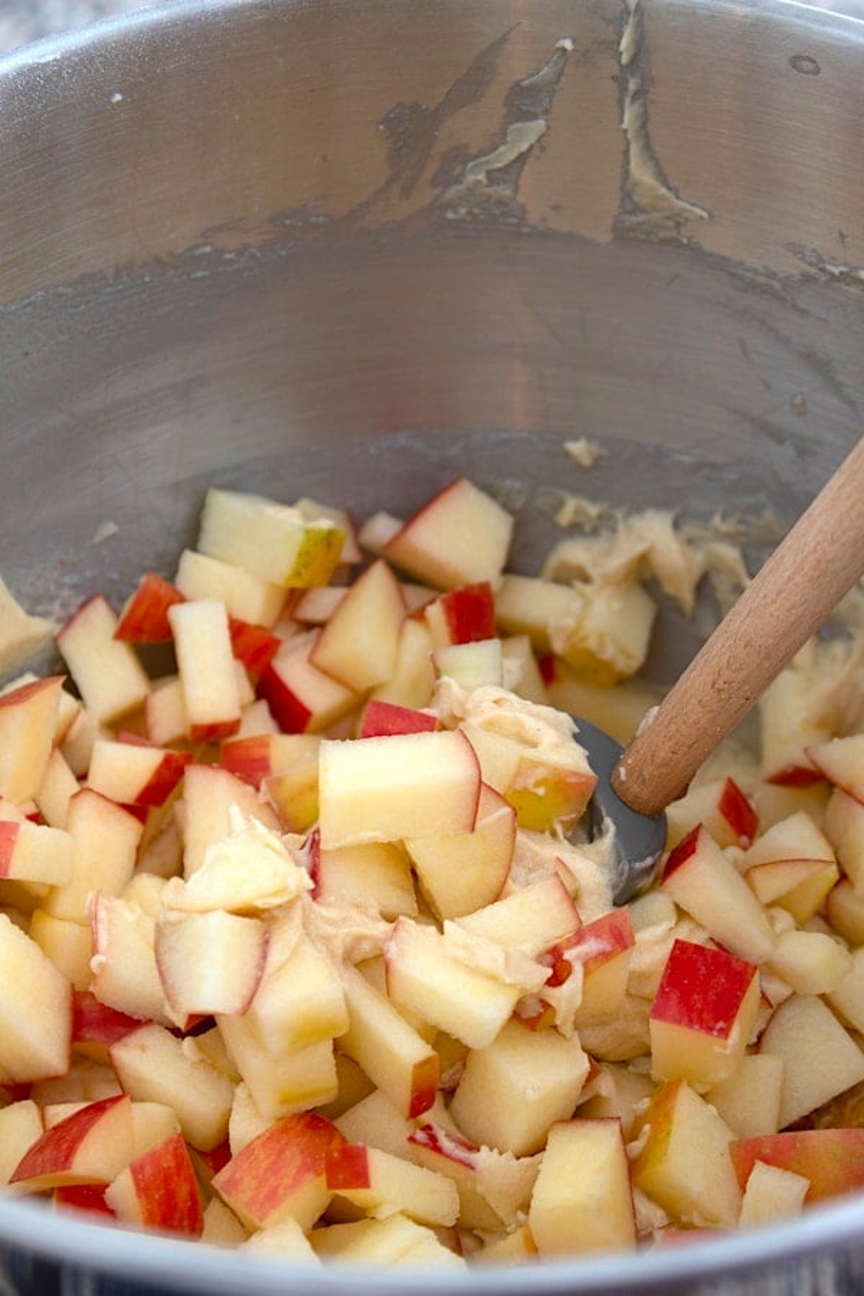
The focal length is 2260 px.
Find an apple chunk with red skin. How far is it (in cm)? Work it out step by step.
Position in the image: (396, 788)
Edge pixels: (318, 798), (478, 776)
Size in pixels = sqrt((478 - 318)^2 + (798 - 776)^2) = 162 px
Actual size: about 2.7 cm
Depth = focal length * actual size / size in pixels = 2260 * 2.7 / 162 = 37.7 cm
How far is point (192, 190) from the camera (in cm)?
41.2
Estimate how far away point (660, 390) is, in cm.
44.3
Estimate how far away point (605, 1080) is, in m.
0.386
